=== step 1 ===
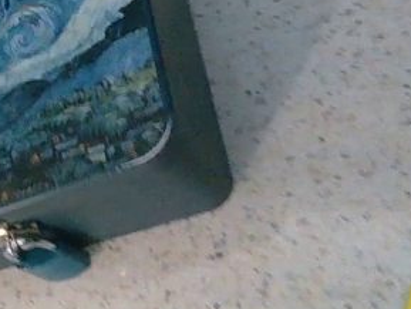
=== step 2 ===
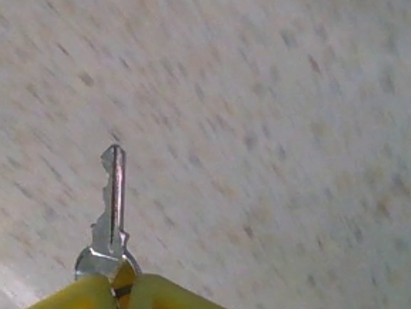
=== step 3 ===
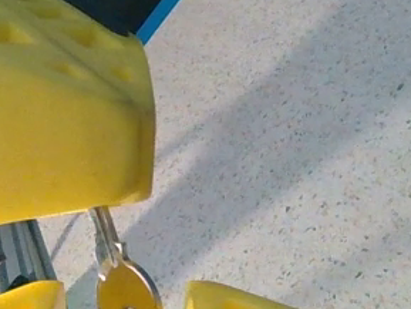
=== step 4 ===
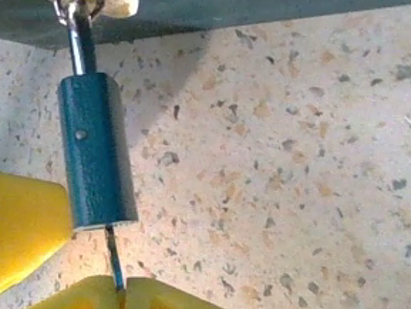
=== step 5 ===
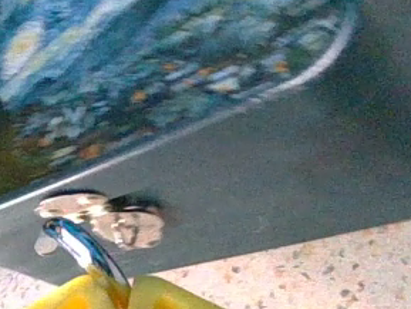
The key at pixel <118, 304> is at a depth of 83 millimetres.
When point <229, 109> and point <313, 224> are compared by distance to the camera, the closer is point <229, 109>.
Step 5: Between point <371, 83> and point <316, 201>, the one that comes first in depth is point <371, 83>.
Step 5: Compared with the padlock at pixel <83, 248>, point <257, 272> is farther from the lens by 89 millimetres.
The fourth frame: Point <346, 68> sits 113 millimetres from the camera.
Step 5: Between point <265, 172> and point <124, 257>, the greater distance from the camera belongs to point <124, 257>.
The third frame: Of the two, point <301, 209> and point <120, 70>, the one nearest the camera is point <120, 70>.
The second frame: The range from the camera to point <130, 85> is 191 millimetres.
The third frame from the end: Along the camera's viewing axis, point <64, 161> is 80 millimetres out.
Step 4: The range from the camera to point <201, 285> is 134 millimetres.
